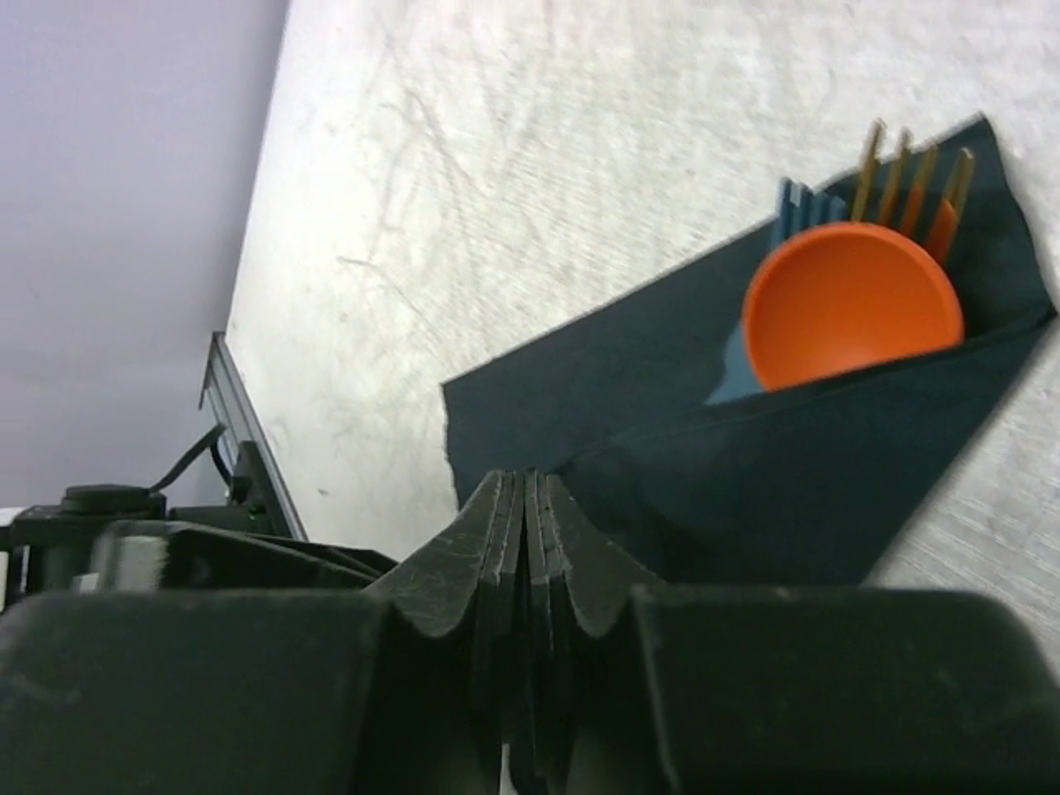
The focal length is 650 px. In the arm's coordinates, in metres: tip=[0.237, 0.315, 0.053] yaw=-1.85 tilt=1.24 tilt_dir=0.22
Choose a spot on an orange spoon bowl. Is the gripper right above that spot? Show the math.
Orange spoon bowl: pixel (848, 297)
Spot straight below the gripper: (671, 477)
Offset right in the image ~ 0.057 m
Offset up in the image ~ 0.037 m
Image right, in the arm's axes = (cos(yaw), sin(yaw)) = (cos(-1.85), sin(-1.85)) = (-0.276, -0.961)
Image up, in the arm's axes = (-sin(yaw), cos(yaw)) = (0.961, -0.276)
Move = offset right * image right + offset up * image up = 0.057 * (-0.276, -0.961) + 0.037 * (0.961, -0.276) = (0.020, -0.065) m
New position = tip + move = (0.237, 0.315) + (0.020, -0.065) = (0.257, 0.250) m
Length of the move = sqrt(0.020**2 + (-0.065)**2) = 0.068 m
Lined up (within 0.02 m)? 0.068 >= 0.02, so no
